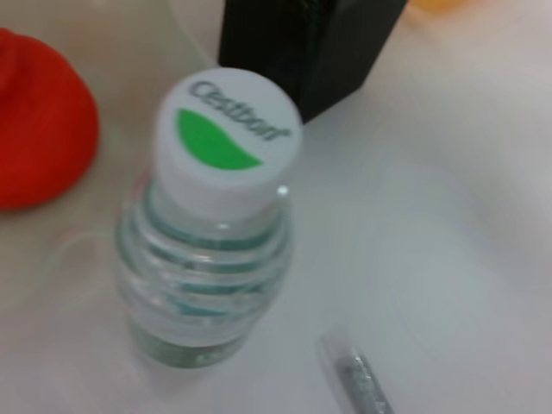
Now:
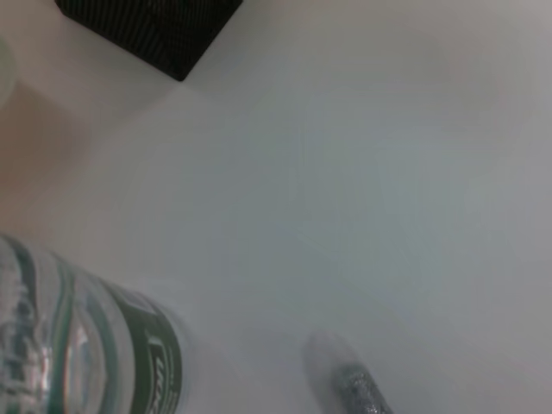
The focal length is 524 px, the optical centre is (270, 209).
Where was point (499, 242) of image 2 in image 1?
[467, 314]
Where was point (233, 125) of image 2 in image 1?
[311, 178]
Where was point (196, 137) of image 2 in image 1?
[284, 177]
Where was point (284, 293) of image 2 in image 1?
[318, 300]
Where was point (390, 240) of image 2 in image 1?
[397, 289]
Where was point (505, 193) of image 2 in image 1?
[478, 284]
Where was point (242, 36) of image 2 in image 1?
[332, 123]
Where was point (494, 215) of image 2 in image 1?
[467, 296]
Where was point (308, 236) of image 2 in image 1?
[343, 268]
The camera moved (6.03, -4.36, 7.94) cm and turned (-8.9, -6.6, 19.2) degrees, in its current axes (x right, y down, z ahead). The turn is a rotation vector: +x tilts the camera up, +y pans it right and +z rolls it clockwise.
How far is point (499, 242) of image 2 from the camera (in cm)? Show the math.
In image 1: (467, 314)
Lens distortion: small
Corrected for the turn = (467, 314) rotated by (8.9, 6.6, -19.2) degrees = (548, 152)
Parallax in y = 152 - 242 = -90 px
Pixels from centre = 152 - 209 = -57 px
Depth = (focal length · move down - pixels from centre · move ahead) / parallax = (524 · (-4.36) - (-57) · 7.94) / (-90) = (-2284.64 - (-452.58)) / (-90) = -1832.06 / (-90) = 20.4 cm
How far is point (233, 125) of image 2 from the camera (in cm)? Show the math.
In image 1: (311, 178)
Lens distortion: small
Corrected for the turn = (311, 178) rotated by (8.9, 6.6, -19.2) degrees = (346, 73)
Parallax in x = 346 - 233 = 113 px
Pixels from centre = 346 - 270 = 76 px
Depth = (focal length · move right - pixels from centre · move ahead) / parallax = (524 · 6.03 - 76 · 7.94) / 113 = (3159.72 - 603.44) / 113 = 2556.28 / 113 = 22.6 cm
